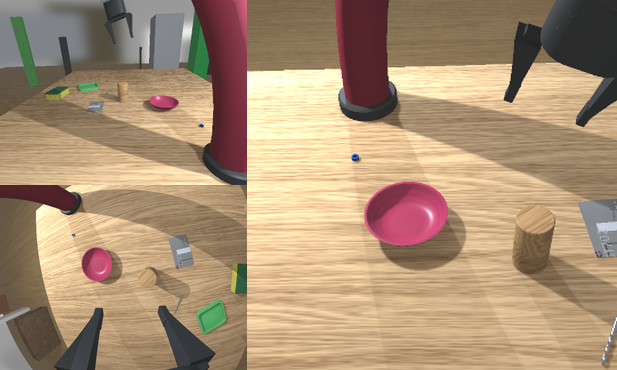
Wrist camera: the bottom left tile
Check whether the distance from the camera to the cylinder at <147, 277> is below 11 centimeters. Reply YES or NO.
NO
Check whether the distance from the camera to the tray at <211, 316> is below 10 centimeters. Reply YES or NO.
NO
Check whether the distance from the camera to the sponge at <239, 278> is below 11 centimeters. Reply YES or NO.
NO
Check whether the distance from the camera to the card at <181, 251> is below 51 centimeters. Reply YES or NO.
YES
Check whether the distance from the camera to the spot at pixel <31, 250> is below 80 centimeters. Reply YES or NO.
NO
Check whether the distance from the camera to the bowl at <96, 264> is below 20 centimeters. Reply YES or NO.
NO
